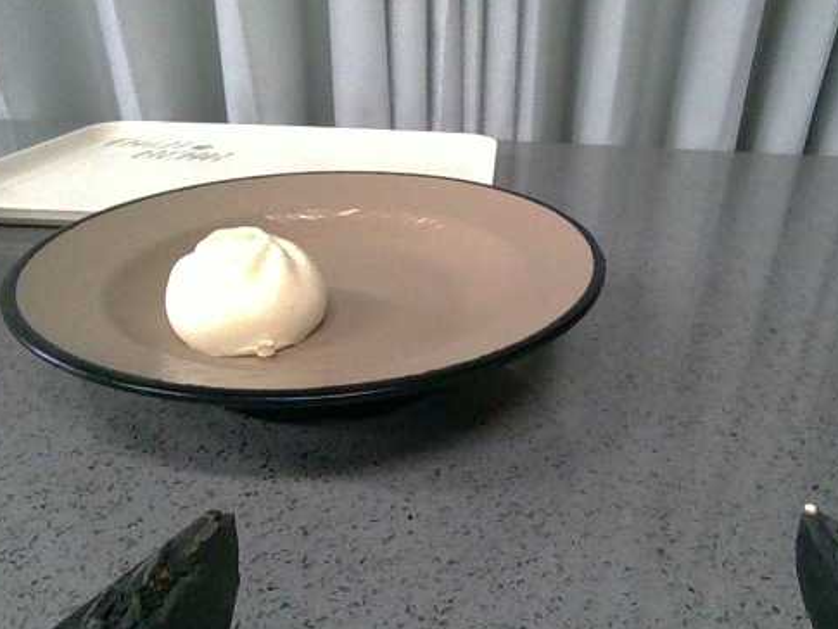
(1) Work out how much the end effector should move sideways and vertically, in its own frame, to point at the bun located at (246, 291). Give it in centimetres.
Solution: left by 7.6; down by 2.1
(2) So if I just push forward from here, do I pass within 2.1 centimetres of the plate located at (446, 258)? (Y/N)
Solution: N
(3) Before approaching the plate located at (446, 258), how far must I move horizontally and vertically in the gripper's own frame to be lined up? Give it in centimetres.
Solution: left by 0.9; down by 4.2
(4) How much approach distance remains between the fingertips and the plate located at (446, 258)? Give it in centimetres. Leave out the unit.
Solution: 22.7
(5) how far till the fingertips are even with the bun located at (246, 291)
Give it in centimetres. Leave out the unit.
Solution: 13.9
